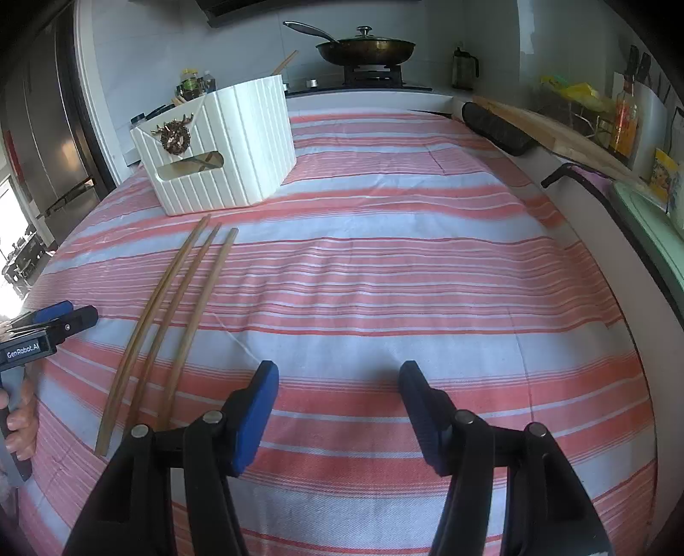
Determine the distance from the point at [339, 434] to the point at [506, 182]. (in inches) 11
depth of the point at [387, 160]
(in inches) 11
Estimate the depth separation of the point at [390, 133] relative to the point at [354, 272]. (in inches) 8
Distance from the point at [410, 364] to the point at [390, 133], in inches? 15
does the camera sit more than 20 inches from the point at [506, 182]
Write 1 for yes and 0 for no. 0
